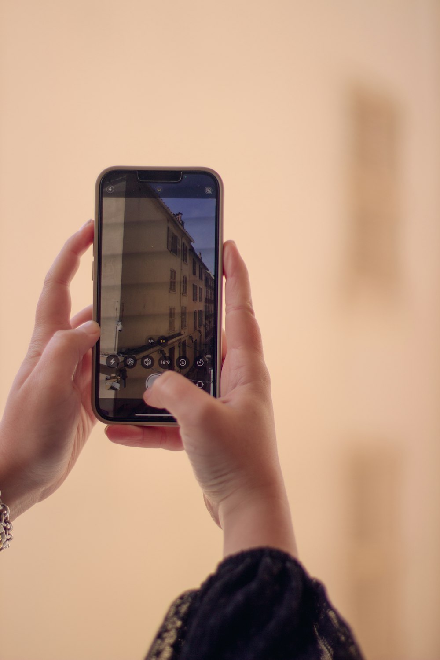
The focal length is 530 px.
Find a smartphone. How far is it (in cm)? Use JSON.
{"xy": [155, 286], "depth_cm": 30.5}
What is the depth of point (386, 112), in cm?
41.8
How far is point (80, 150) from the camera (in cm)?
36.3
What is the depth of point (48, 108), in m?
0.36
